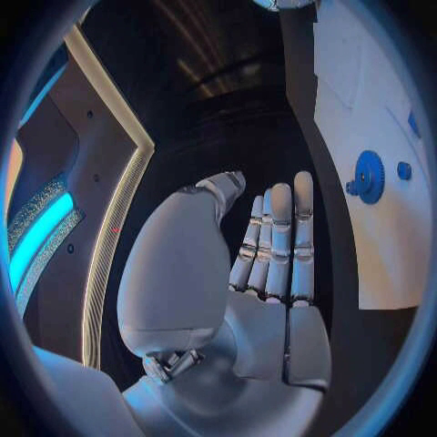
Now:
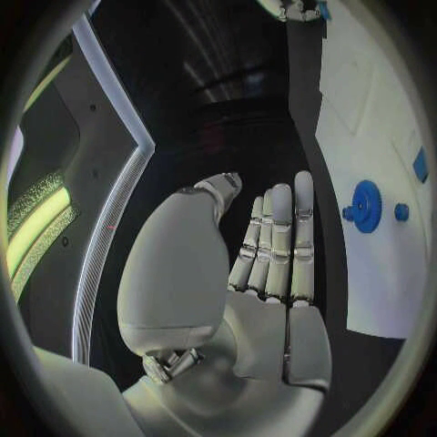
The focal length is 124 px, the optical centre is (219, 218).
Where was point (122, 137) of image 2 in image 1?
[121, 140]
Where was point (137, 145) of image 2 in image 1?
[136, 146]
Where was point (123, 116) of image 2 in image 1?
[121, 120]
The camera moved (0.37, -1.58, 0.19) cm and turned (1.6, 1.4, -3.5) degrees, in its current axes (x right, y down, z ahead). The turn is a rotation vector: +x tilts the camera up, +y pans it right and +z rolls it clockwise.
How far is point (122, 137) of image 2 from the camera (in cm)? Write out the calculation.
Match in image 1: (121, 140)
Lens distortion: too large to triangulate
Estimated depth ~ 108.1 cm
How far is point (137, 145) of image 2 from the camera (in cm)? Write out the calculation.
Match in image 1: (136, 146)
Lens distortion: too large to triangulate
Estimated depth ~ 126.9 cm
